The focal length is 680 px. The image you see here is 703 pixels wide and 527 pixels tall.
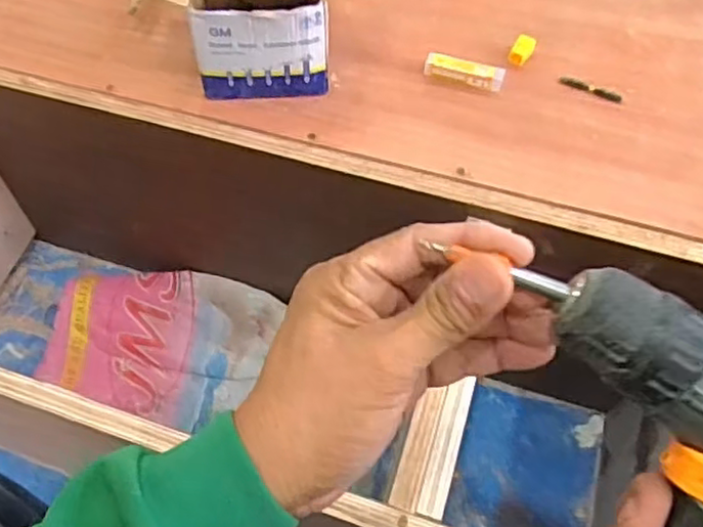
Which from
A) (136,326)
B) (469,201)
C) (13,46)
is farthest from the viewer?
(136,326)

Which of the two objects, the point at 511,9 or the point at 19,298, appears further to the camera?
the point at 19,298

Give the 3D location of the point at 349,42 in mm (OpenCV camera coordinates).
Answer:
(-3, -228, 701)

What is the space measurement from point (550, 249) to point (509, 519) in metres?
0.353

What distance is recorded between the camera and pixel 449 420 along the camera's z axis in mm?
525

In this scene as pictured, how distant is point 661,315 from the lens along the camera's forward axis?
263 millimetres

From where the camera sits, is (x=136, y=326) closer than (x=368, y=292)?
No

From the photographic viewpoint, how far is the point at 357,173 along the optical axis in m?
0.618

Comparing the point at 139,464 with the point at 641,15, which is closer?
the point at 139,464

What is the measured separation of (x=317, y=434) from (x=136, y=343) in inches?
25.46

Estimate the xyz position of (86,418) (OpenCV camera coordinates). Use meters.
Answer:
(-0.207, 0.121, 0.518)

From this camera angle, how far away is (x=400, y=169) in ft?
2.044

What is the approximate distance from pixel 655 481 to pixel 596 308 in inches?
3.24

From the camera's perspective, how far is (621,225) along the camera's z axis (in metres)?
0.600

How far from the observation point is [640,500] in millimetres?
288

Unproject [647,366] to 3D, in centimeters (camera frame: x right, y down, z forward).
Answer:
(10.9, 3.8, 26.3)

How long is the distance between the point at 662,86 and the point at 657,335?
500 mm

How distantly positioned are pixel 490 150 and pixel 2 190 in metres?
0.608

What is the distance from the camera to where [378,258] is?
0.298 m

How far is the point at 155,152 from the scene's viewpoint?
0.686 metres

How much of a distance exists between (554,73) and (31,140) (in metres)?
0.565

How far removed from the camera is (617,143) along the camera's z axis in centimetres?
63.4

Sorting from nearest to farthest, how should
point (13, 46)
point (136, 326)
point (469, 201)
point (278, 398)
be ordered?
1. point (278, 398)
2. point (469, 201)
3. point (13, 46)
4. point (136, 326)
